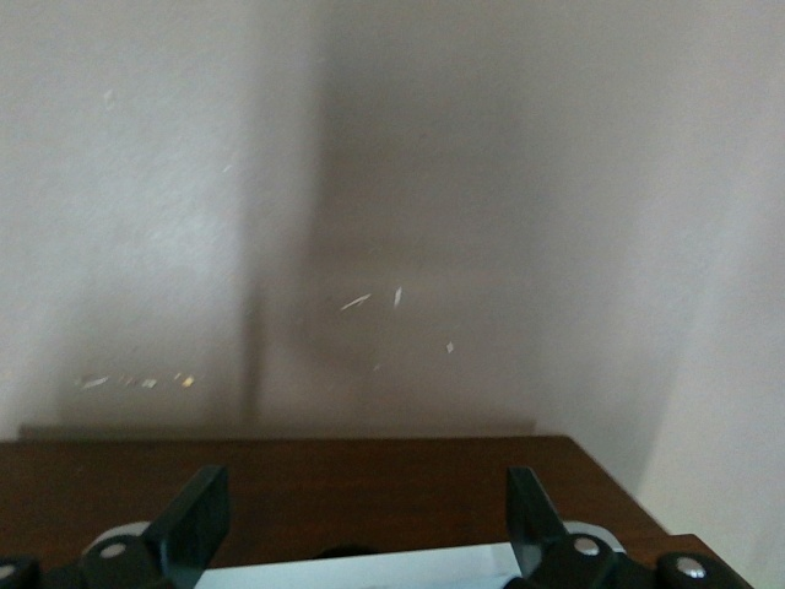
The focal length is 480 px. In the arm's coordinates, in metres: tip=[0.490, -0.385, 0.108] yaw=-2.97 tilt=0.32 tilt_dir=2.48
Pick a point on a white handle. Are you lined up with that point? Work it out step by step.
White handle: pixel (369, 567)
Spot straight below the gripper: (332, 345)
Gap right in the picture ≈ 0.001 m
Gap up in the picture ≈ -0.048 m
Picture right, in the arm's axes = (cos(yaw), sin(yaw)) = (cos(-2.97), sin(-2.97)) = (-0.985, -0.171)
Picture up, in the arm's axes = (-sin(yaw), cos(yaw)) = (0.171, -0.985)
Move = gap right * picture right + gap up * picture up = 0.001 * (-0.985, -0.171) + (-0.048) * (0.171, -0.985) = (-0.009, 0.047) m
New position = tip + move = (0.490, -0.385) + (-0.009, 0.047) = (0.481, -0.338) m
Distance to move = sqrt((-0.009)^2 + 0.047^2) = 0.048 m
Lined up (within 0.02 m)? 0.048 >= 0.02, so no
